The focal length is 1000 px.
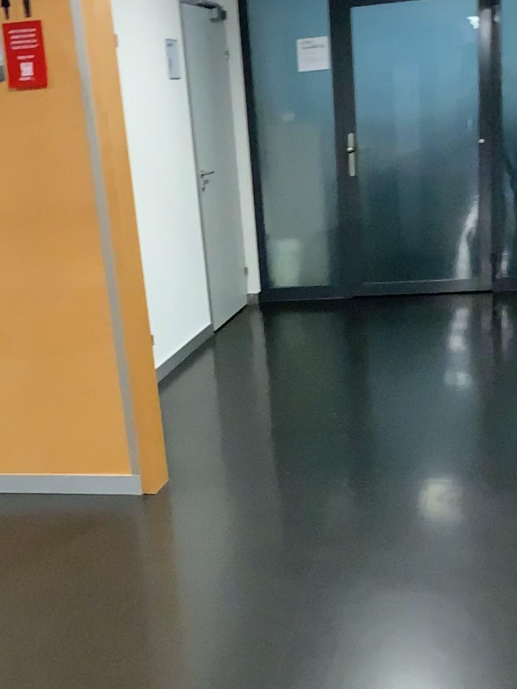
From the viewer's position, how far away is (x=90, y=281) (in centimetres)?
365

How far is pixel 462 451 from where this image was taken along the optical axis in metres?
4.01

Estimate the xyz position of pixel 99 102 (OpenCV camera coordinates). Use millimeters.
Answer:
(-552, -837, 3523)

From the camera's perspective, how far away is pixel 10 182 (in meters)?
3.65

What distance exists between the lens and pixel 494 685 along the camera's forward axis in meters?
2.37

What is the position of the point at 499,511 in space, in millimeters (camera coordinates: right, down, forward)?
(834, 579, 3413)

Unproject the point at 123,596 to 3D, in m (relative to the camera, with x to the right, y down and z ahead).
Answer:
(-0.42, 0.77, 3.01)

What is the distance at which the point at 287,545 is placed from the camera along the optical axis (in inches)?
129

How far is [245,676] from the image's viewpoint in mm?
2508

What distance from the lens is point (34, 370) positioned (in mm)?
3819

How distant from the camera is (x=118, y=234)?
12.0 feet

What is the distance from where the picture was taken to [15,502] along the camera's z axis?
3842 mm
